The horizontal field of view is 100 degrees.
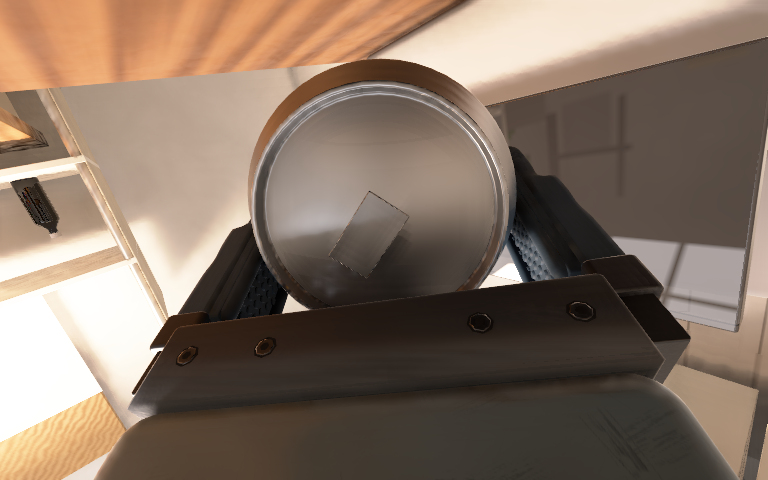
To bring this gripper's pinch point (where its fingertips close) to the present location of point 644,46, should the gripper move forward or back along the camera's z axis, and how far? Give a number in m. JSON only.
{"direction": "forward", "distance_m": 0.069}

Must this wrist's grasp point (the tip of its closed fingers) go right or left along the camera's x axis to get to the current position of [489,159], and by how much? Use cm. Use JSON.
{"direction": "right", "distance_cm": 2.6}

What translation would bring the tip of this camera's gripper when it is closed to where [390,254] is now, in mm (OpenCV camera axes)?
(-1, 25, -53)

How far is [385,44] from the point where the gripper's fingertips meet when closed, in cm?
34.1

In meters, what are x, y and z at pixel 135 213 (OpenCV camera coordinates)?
(-1.275, -0.136, 1.653)

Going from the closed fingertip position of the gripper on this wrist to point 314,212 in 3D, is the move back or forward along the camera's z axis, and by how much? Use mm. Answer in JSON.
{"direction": "back", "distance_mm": 57}

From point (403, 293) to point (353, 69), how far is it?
68 millimetres

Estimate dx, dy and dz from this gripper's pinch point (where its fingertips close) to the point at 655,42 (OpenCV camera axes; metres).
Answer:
(0.180, -0.112, 0.064)

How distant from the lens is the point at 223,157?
1.867 metres

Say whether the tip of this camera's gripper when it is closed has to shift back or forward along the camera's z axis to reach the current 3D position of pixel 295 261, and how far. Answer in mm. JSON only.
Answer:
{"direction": "back", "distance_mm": 51}

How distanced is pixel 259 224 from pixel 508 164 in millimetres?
77

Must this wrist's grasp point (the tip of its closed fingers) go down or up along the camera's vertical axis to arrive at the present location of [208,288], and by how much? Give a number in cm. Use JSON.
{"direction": "down", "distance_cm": 3.6}

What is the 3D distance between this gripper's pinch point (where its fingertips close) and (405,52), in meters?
0.305

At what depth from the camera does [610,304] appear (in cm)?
5.8

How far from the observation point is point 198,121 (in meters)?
1.771

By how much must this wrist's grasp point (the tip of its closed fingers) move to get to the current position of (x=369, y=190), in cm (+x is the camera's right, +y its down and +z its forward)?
(-0.7, 0.7, -5.9)

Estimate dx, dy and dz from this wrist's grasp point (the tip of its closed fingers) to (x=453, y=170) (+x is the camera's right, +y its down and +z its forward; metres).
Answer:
(0.017, 0.002, -0.062)

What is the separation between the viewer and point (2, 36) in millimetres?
188

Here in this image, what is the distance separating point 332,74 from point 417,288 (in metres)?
0.068

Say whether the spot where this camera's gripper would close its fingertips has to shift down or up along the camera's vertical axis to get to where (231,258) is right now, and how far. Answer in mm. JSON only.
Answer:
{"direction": "down", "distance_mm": 27}
